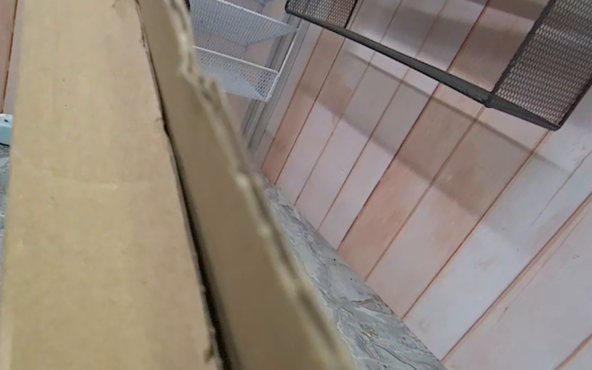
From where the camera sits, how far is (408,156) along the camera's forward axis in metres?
0.682

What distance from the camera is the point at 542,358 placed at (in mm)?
532

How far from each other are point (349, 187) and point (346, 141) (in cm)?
7.0

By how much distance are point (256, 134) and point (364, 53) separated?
237 mm

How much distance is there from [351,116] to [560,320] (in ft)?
1.189

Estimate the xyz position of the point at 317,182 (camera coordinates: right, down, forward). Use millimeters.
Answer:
(24, -2, 789)

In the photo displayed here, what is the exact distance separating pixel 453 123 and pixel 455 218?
0.363 ft

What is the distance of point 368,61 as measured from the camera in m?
0.757

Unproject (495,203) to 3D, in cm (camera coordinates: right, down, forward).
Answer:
(20.5, 2.3, 59.5)

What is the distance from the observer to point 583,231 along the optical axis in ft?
1.752

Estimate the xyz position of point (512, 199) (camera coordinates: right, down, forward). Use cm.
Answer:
(21.7, 1.8, 58.4)

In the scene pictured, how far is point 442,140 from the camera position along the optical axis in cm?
65.2

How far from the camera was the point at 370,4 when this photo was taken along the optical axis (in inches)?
30.36

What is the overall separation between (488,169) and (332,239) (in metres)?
0.227

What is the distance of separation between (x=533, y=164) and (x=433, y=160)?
0.355 ft

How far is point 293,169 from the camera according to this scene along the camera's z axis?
0.834 metres

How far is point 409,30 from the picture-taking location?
71.6 cm

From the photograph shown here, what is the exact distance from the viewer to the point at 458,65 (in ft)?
2.159
